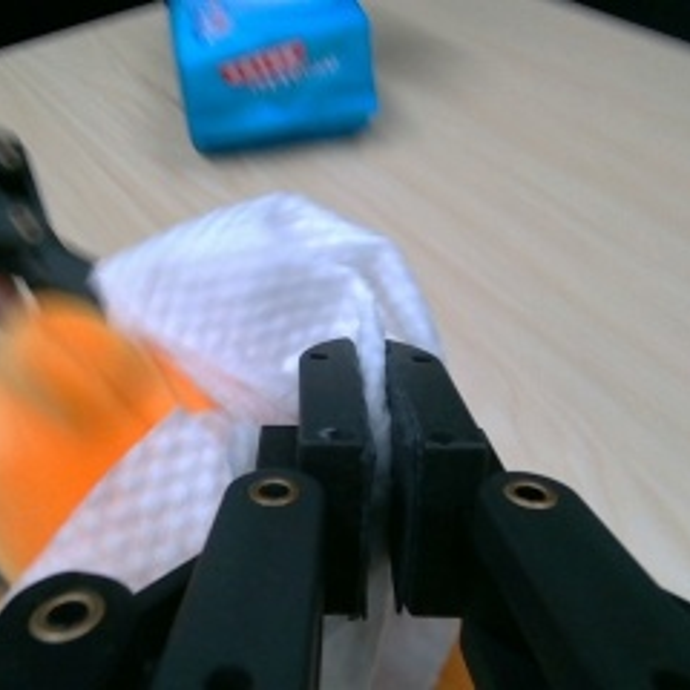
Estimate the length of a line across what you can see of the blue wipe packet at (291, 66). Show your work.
Physical size ~ 10.6 cm
Edges: (181, 77), (370, 59)
Size in pixels = sqrt((370 - 181)**2 + (77 - 59)**2) = 190 px
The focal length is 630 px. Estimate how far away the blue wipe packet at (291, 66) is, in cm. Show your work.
Distance from the camera = focal length * physical size / size in pixels = 630 * 10.6 / 190 = 35.1 cm
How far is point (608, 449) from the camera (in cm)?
23.8
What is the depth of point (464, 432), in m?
0.074
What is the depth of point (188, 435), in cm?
9.9
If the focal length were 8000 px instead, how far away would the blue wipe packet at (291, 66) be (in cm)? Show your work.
Distance from the camera = focal length * physical size / size in pixels = 8000 * 10.6 / 190 = 446.3 cm
